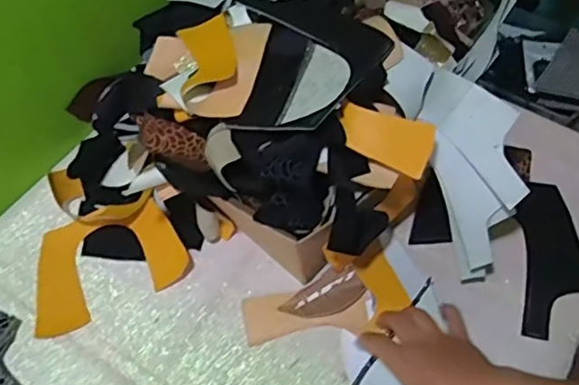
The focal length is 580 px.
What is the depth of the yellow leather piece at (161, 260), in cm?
62.0
